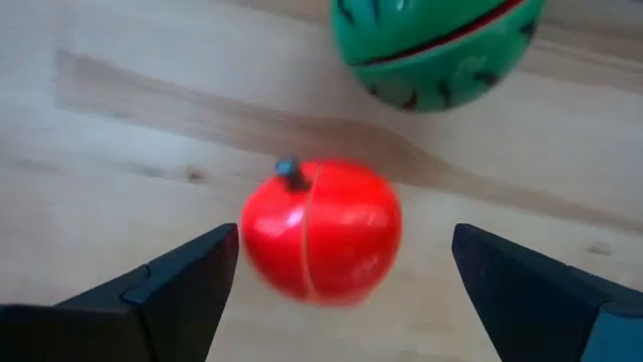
Locate the red tomato with one point. (320,230)
